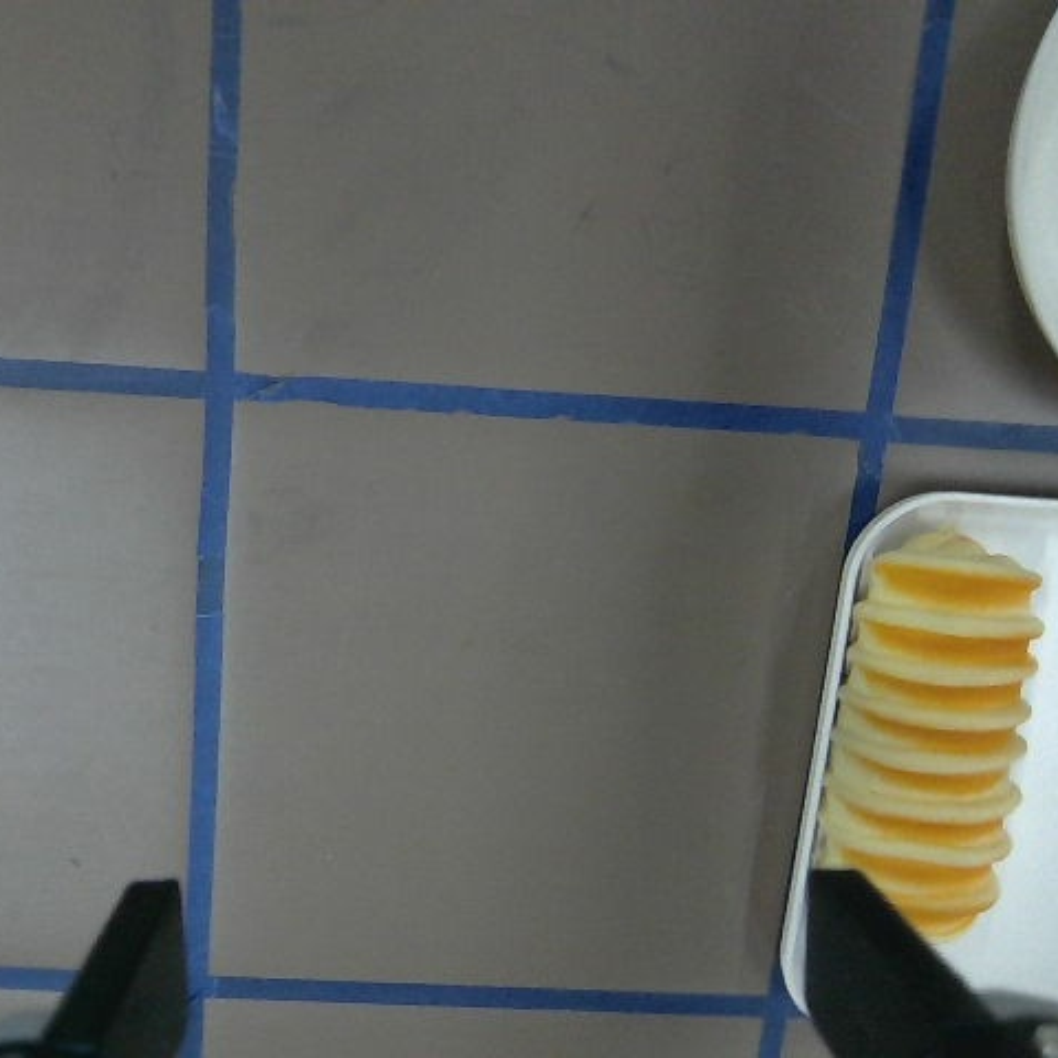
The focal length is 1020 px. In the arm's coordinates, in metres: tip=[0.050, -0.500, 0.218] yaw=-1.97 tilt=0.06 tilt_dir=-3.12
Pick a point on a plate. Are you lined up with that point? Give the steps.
Plate: at (1041, 946)
Where the gripper would land: (431, 596)
Offset right in the picture ≈ 0.250 m
Offset up in the picture ≈ -0.155 m
Picture right, in the arm's axes = (cos(yaw), sin(yaw)) = (cos(-1.97), sin(-1.97)) = (-0.389, -0.921)
Picture up, in the arm's axes = (-sin(yaw), cos(yaw)) = (0.921, -0.389)
Move = offset right · picture right + offset up · picture up = 0.250 · (-0.389, -0.921) + (-0.155) · (0.921, -0.389) = (-0.240, -0.170) m
New position = tip + move = (0.050, -0.500) + (-0.240, -0.170) = (-0.190, -0.670) m
Length of the move = √((-0.240)² + (-0.170)²) = 0.294 m
Lined up (within 0.02 m)? 0.294 ≥ 0.02, so no
